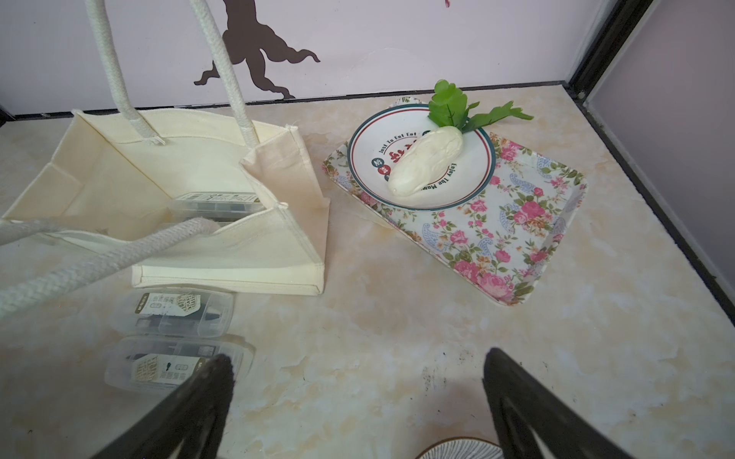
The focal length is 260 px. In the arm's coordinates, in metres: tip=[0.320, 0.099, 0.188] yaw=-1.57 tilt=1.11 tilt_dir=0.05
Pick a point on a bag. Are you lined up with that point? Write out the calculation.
Bag: at (128, 160)
Where the gripper would land, going straight down: (378, 403)
Gap right in the picture ≈ -0.264 m
Gap up in the picture ≈ 0.200 m
Picture right, in the arm's axes = (cos(yaw), sin(yaw)) = (cos(-1.57), sin(-1.57)) = (0.001, -1.000)
Picture up, in the arm's axes = (-sin(yaw), cos(yaw)) = (1.000, 0.001)
Move = gap right * picture right + gap up * picture up = -0.264 * (0.001, -1.000) + 0.200 * (1.000, 0.001) = (0.200, 0.264) m
Goal = tip + move = (0.320, 0.099) + (0.200, 0.264) = (0.520, 0.363) m
Distance to move = sqrt(0.200^2 + 0.264^2) = 0.331 m
Lined up (within 0.02 m)? 0.331 >= 0.02, so no
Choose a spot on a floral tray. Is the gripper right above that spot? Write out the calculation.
Floral tray: at (496, 238)
Where the gripper would land, going straight down: (378, 403)
Gap right in the picture ≈ 0.148 m
Gap up in the picture ≈ 0.156 m
Picture right, in the arm's axes = (cos(yaw), sin(yaw)) = (cos(-1.57), sin(-1.57)) = (0.001, -1.000)
Picture up, in the arm's axes = (-sin(yaw), cos(yaw)) = (1.000, 0.001)
Move = gap right * picture right + gap up * picture up = 0.148 * (0.001, -1.000) + 0.156 * (1.000, 0.001) = (0.156, -0.148) m
Goal = tip + move = (0.320, 0.099) + (0.156, -0.148) = (0.476, -0.049) m
Distance to move = sqrt(0.156^2 + (-0.148)^2) = 0.215 m
Lined up (within 0.02 m)? 0.215 >= 0.02, so no
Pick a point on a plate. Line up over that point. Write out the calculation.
Plate: at (394, 128)
Where the gripper would land, going straight down: (378, 403)
Gap right in the picture ≈ 0.038 m
Gap up in the picture ≈ 0.339 m
Picture right, in the arm's axes = (cos(yaw), sin(yaw)) = (cos(-1.57), sin(-1.57)) = (0.001, -1.000)
Picture up, in the arm's axes = (-sin(yaw), cos(yaw)) = (1.000, 0.001)
Move = gap right * picture right + gap up * picture up = 0.038 * (0.001, -1.000) + 0.339 * (1.000, 0.001) = (0.339, -0.038) m
Goal = tip + move = (0.320, 0.099) + (0.339, -0.038) = (0.659, 0.061) m
Distance to move = sqrt(0.339^2 + (-0.038)^2) = 0.341 m
Already lined up (within 0.02 m)? 0.341 >= 0.02, so no
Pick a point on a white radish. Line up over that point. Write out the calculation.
White radish: at (422, 166)
Where the gripper would land, going straight down: (378, 403)
Gap right in the picture ≈ 0.064 m
Gap up in the picture ≈ 0.223 m
Picture right, in the arm's axes = (cos(yaw), sin(yaw)) = (cos(-1.57), sin(-1.57)) = (0.001, -1.000)
Picture up, in the arm's axes = (-sin(yaw), cos(yaw)) = (1.000, 0.001)
Move = gap right * picture right + gap up * picture up = 0.064 * (0.001, -1.000) + 0.223 * (1.000, 0.001) = (0.223, -0.064) m
Goal = tip + move = (0.320, 0.099) + (0.223, -0.064) = (0.543, 0.035) m
Distance to move = sqrt(0.223^2 + (-0.064)^2) = 0.232 m
Already lined up (within 0.02 m)? 0.232 >= 0.02, so no
